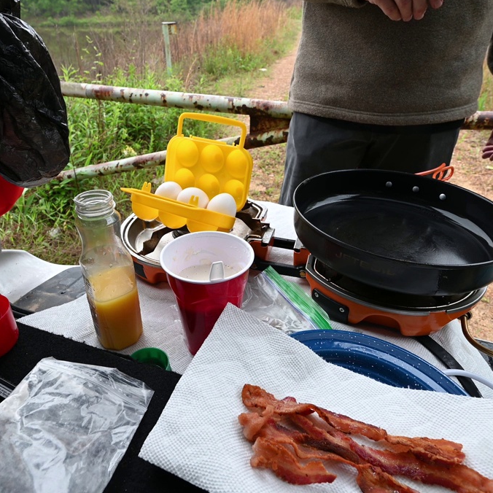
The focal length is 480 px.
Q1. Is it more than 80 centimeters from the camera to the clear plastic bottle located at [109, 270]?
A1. No.

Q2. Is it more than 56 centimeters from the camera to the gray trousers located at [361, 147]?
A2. Yes.

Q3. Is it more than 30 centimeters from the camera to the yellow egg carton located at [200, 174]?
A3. Yes.

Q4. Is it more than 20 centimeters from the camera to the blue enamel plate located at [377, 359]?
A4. Yes.

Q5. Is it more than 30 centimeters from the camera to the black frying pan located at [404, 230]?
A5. Yes.

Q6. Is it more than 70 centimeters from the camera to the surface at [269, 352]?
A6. No.

